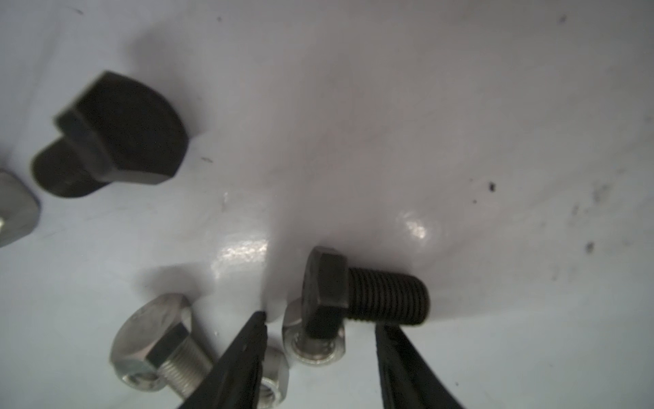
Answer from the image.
Prompt: Figure out whether the black screw seen at (368, 294) lies left or right of the hand.
Options: left | right
Response: right

Prompt: How far back from the lens is the black screw seen at (368, 294)?
Options: 6.8 cm | 11.9 cm
Response: 6.8 cm

